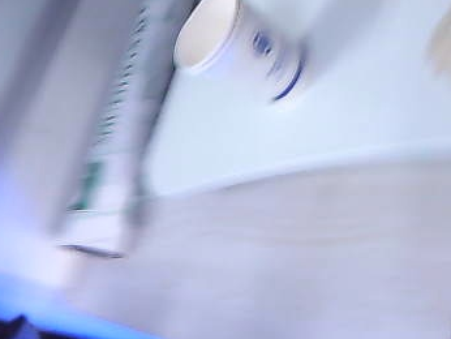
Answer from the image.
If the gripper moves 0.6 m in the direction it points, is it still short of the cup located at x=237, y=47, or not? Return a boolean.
False

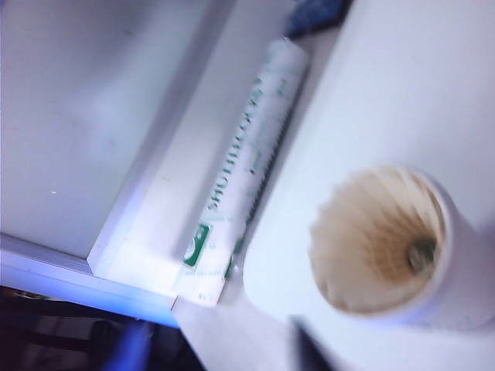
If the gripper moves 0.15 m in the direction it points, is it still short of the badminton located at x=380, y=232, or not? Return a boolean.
False

